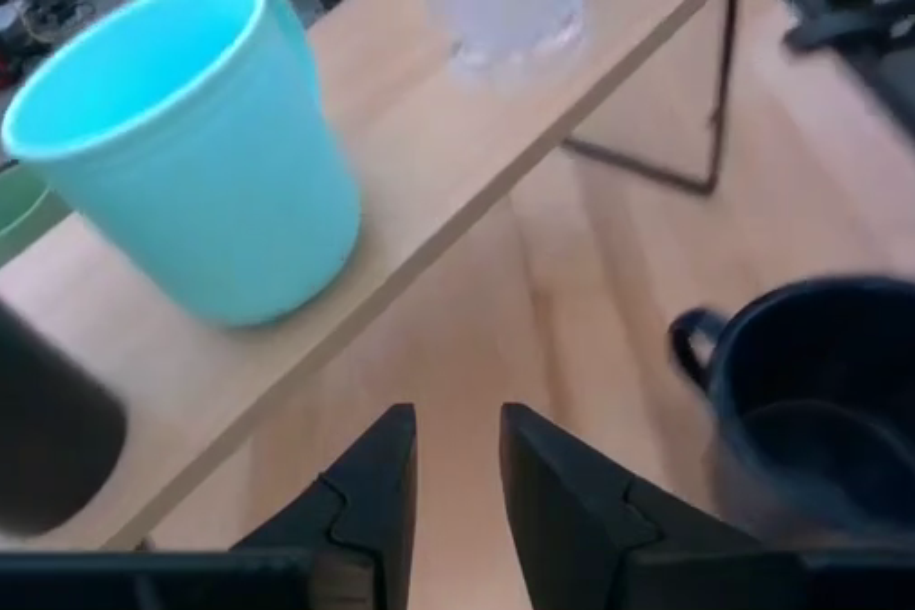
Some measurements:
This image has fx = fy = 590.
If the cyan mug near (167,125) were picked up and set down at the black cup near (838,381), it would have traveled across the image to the right.
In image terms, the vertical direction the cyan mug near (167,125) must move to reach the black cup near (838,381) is down.
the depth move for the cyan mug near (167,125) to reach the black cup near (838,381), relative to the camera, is farther
